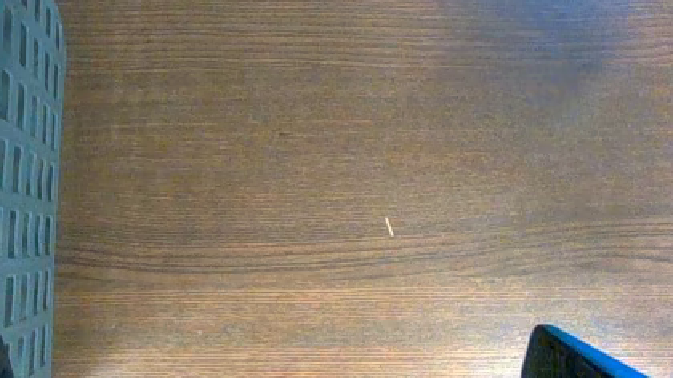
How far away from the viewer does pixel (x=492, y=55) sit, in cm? 45.0 centimeters.
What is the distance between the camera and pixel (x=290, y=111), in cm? Roughly 42.3 centimeters.
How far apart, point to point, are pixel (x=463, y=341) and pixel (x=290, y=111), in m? Around 0.226 meters.
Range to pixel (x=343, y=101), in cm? It's roughly 43.0 centimeters from the lens.
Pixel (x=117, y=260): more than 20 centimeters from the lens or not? yes
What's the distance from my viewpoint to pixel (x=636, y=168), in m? Roughly 0.453 meters.
